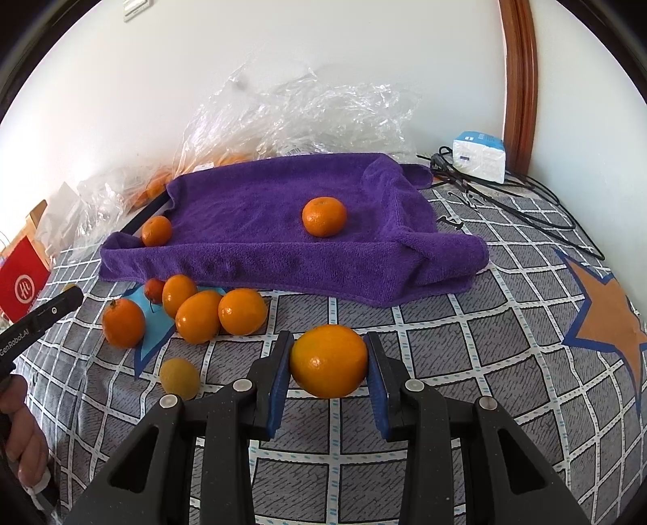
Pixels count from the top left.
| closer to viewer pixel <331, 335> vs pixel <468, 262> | pixel <331, 335> |
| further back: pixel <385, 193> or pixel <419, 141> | pixel <419, 141> |
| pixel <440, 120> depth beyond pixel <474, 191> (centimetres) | 11.4 |
